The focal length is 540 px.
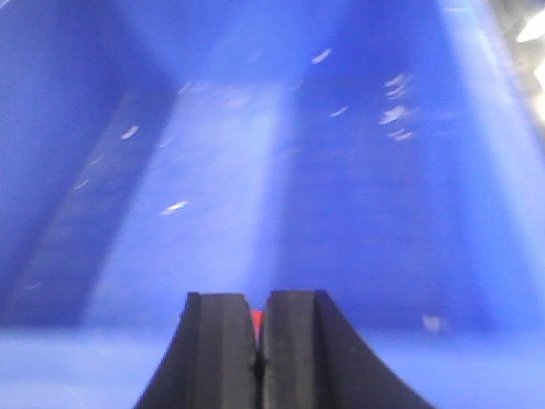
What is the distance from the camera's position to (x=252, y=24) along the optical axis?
568 mm

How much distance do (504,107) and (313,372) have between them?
0.592 ft

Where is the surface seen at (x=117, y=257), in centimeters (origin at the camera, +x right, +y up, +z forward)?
(-12.4, -4.2, 43.4)

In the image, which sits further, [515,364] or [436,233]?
[436,233]

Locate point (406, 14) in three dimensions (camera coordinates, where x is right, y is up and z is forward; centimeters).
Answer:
(12.5, 17.7, 50.8)

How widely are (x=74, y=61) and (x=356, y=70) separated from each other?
0.292m

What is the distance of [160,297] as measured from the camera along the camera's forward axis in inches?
15.62

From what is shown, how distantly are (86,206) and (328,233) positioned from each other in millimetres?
221

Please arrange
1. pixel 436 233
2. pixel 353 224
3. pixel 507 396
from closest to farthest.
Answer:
pixel 507 396 < pixel 436 233 < pixel 353 224

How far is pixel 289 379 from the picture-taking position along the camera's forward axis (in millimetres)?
89

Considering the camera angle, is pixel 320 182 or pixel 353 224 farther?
pixel 320 182

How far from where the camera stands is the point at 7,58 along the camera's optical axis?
1.401ft

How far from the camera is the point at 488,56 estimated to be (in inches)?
10.29

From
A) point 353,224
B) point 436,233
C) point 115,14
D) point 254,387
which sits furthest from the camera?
point 115,14

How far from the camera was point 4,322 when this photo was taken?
0.399m

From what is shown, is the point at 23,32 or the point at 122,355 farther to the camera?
the point at 23,32

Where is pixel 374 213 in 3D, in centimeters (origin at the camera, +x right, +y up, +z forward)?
(8.1, -0.7, 43.5)

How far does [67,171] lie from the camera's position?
0.504 meters

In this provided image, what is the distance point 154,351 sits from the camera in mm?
180

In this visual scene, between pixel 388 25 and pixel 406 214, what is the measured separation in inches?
8.95

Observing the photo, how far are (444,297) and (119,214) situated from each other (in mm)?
275

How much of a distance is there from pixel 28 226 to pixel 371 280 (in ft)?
0.908

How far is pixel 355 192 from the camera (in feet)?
1.499
